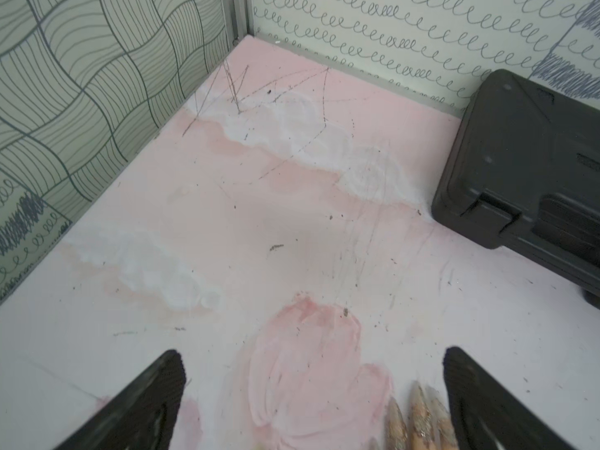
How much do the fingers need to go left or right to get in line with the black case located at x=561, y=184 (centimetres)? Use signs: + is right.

22.1

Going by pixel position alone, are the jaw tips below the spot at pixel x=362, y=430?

no

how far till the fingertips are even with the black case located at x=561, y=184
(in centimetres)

16.6

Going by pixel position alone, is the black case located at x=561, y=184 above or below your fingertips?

above

